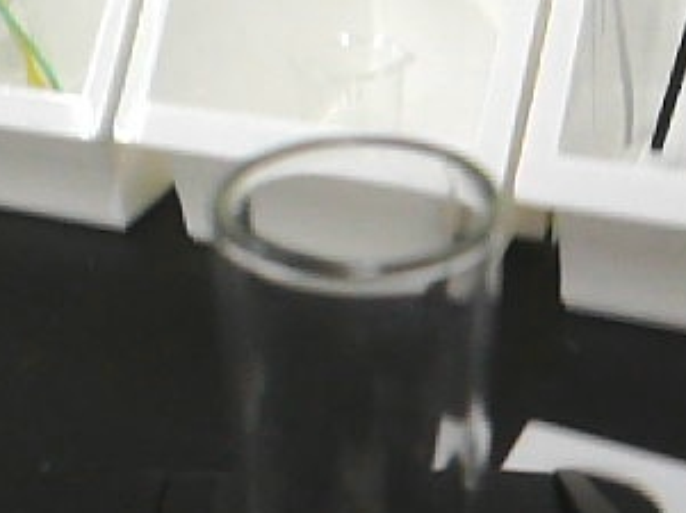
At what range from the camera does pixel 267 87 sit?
19.68 inches

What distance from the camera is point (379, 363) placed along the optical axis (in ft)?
0.264

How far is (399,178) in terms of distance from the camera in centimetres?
9.8

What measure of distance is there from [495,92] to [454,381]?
305 millimetres

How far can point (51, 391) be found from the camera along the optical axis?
15.16 inches

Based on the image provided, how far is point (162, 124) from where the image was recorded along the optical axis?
1.380 feet

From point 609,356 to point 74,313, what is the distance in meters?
0.197

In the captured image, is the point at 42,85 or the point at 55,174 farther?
the point at 42,85

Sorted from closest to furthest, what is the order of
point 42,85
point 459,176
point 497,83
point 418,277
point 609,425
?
point 418,277, point 459,176, point 609,425, point 497,83, point 42,85

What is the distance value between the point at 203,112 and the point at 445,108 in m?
0.189

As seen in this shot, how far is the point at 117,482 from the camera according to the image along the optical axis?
342 millimetres

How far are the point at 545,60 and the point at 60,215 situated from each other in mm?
226

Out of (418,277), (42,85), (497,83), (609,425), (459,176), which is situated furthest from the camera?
(42,85)

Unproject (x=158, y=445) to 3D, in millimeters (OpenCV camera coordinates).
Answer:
(-58, 59, 356)

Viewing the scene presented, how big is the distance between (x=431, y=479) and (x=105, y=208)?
0.406 m

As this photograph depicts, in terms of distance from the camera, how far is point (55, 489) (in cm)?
34.2

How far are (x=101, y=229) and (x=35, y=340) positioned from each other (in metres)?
0.082

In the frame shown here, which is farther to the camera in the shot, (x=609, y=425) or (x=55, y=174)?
(x=55, y=174)

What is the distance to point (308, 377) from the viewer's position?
8.1 cm

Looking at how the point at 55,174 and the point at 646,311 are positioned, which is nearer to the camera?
the point at 646,311

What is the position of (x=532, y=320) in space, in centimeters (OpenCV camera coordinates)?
(6.8, 2.3, 40.4)

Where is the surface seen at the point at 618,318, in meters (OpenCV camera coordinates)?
(0.098, 0.022, 0.402)

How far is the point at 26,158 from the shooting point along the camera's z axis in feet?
1.560
